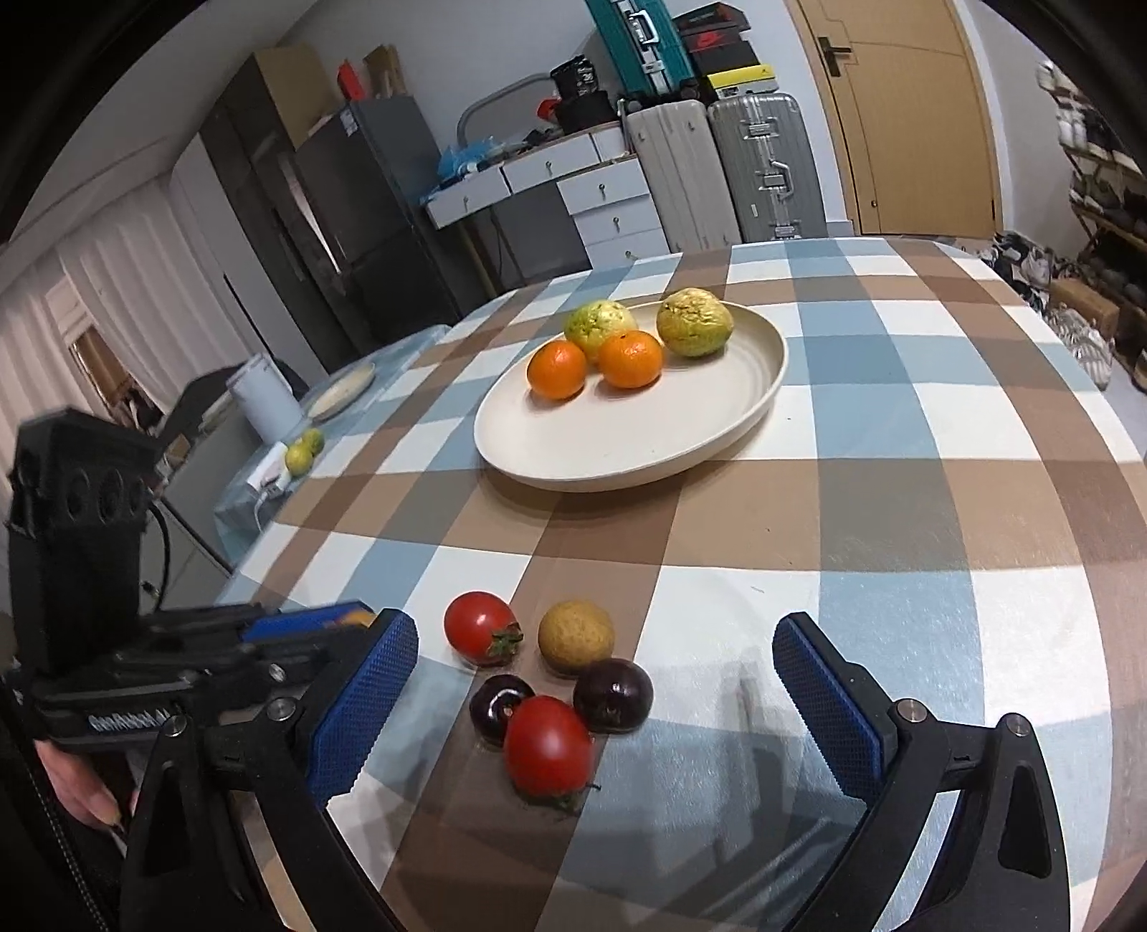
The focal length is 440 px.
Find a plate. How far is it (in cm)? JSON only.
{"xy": [356, 380], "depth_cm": 88.4}
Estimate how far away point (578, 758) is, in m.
0.117
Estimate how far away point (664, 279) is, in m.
0.441
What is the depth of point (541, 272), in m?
2.198
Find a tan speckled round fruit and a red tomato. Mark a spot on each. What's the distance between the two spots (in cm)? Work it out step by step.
Tan speckled round fruit: pixel (575, 632), depth ≈ 14.5 cm
Red tomato: pixel (484, 632), depth ≈ 15.7 cm
Gap in the image plane ≈ 3.6 cm
Depth gap = 15.7 − 14.5 = 1.2 cm
Total distance = √(gap in the image plane² + depth gap²) = √(3.6² + 1.2²) = 3.8 cm
